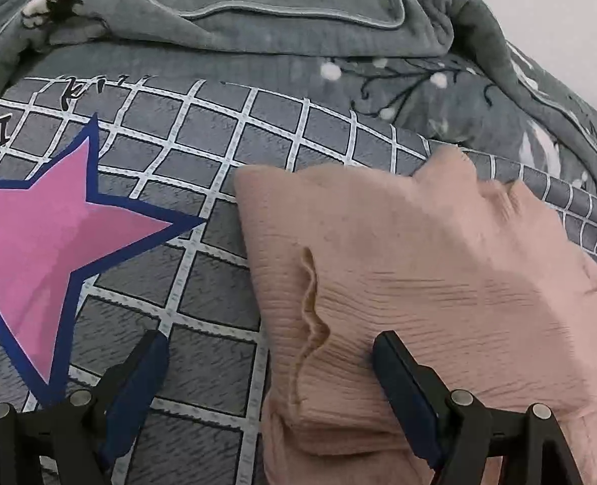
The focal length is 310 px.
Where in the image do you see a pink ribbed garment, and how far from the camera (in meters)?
[437, 266], 0.150 meters

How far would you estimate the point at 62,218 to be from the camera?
5.23 inches

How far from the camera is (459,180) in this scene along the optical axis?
22.9 centimetres

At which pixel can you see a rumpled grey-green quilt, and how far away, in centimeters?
(276,34), 23.3 centimeters

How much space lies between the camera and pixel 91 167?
0.159m

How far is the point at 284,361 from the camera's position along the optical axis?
0.096m

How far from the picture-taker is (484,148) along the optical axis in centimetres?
27.6

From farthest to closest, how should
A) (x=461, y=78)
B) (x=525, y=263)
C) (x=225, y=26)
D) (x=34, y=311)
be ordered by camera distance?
(x=461, y=78)
(x=225, y=26)
(x=525, y=263)
(x=34, y=311)

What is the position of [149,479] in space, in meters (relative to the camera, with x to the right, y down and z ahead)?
(-0.046, 0.077, 0.070)

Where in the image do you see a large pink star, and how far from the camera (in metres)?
[44,251], 0.118 metres

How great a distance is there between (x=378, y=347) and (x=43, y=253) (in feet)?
0.519

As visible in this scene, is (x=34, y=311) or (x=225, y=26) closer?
(x=34, y=311)

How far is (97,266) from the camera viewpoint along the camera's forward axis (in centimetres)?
12.2

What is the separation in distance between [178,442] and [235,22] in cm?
29.9

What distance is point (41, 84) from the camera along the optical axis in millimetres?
163

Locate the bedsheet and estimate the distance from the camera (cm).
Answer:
(200,346), 11.3 cm

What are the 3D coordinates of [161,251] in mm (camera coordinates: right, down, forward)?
(-66, 4, 139)

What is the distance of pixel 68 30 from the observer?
188 mm

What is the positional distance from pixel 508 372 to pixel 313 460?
3.71 inches

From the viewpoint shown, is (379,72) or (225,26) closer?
(225,26)

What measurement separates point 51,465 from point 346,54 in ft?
1.128
